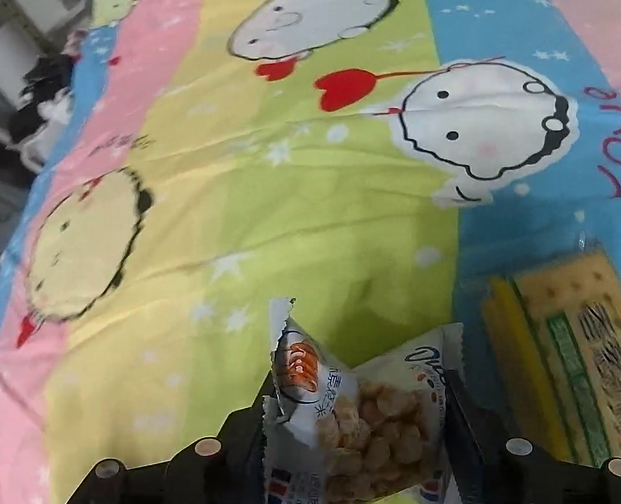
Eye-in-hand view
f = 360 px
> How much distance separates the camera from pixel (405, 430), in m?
Depth: 0.083 m.
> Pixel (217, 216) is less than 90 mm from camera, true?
no
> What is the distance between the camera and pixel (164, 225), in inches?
8.2 in.
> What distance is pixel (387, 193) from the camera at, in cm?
It's roughly 16.6 cm from the lens.
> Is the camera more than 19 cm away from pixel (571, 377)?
no
